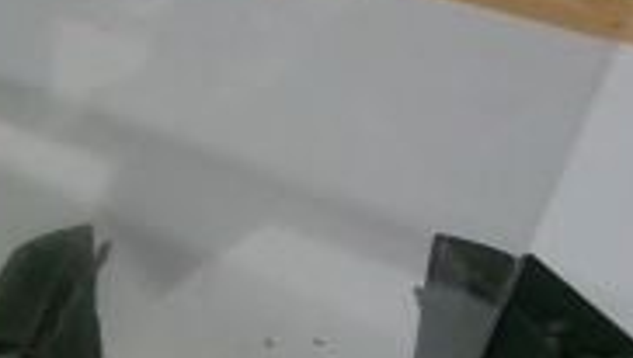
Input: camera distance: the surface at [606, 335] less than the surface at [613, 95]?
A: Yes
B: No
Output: A: Yes
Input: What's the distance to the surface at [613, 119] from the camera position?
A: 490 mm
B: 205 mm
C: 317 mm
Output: C: 317 mm
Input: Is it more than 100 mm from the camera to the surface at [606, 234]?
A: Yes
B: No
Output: A: Yes
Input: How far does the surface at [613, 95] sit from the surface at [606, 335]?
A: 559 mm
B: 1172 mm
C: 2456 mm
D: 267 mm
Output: D: 267 mm
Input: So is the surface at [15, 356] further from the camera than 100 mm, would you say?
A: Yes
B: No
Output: B: No
